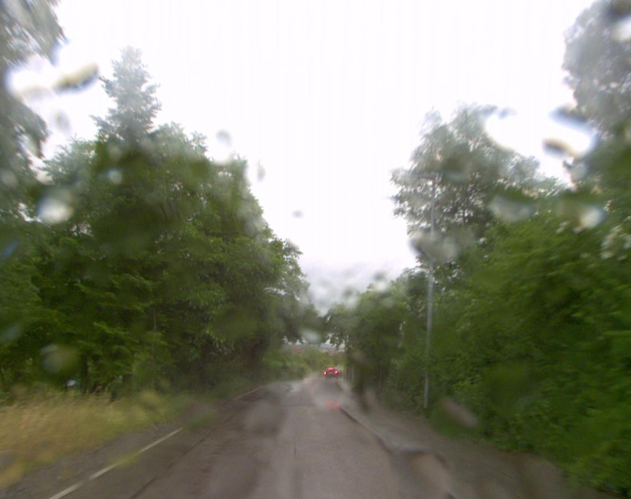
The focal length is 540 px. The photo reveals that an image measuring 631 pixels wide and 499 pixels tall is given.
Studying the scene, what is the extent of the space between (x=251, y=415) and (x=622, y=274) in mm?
12826

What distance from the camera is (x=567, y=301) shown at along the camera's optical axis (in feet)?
24.5

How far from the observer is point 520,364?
27.6 feet

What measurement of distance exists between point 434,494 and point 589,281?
301 centimetres

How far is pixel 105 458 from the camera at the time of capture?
8571 mm

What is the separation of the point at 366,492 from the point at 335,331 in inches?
793

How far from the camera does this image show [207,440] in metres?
10.7

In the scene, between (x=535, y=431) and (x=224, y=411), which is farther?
(x=224, y=411)

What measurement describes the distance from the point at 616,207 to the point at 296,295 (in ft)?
112

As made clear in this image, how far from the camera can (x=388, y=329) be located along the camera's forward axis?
888 inches

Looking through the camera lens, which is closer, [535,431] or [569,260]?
[569,260]

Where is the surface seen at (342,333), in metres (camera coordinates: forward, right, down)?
(24.67, 1.20, 3.85)

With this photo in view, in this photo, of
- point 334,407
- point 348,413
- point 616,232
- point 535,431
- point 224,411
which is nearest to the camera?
point 616,232

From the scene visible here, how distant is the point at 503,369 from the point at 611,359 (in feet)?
10.1

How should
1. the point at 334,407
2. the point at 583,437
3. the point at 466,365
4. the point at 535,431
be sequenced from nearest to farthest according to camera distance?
the point at 583,437
the point at 535,431
the point at 466,365
the point at 334,407

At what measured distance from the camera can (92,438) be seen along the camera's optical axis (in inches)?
376

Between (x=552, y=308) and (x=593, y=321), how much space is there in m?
0.94

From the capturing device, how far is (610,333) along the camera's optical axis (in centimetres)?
581

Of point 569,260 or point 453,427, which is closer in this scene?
point 569,260

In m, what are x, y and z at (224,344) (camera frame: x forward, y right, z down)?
(18.01, -3.17, 3.21)

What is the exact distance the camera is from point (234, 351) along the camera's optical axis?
25743mm

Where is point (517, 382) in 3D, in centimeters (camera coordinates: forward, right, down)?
(812, 308, 201)

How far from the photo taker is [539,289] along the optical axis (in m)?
7.06
